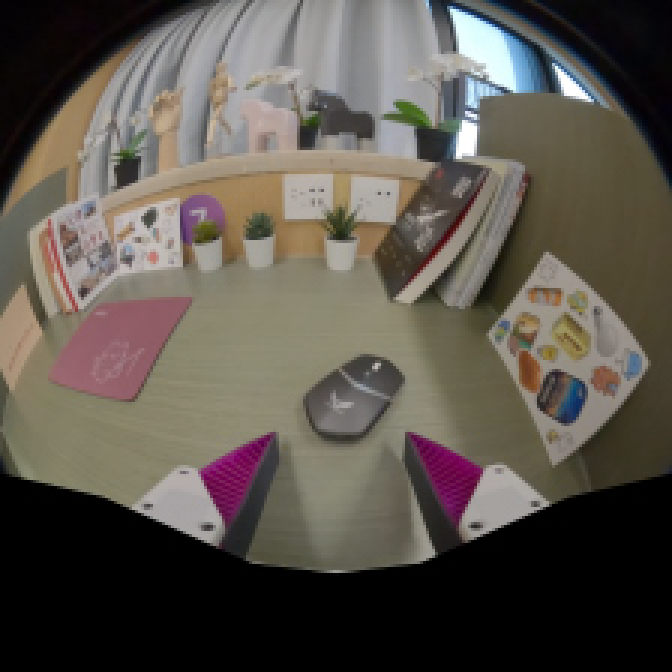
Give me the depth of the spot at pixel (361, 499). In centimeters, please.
~16.7 cm
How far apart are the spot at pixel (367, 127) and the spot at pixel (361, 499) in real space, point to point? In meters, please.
~0.611 m
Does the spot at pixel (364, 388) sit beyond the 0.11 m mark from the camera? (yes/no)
yes
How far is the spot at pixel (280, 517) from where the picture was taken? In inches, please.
~6.0 in
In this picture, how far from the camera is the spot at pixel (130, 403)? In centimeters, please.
~21.2 cm
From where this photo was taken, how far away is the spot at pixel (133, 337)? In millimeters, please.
~291 mm
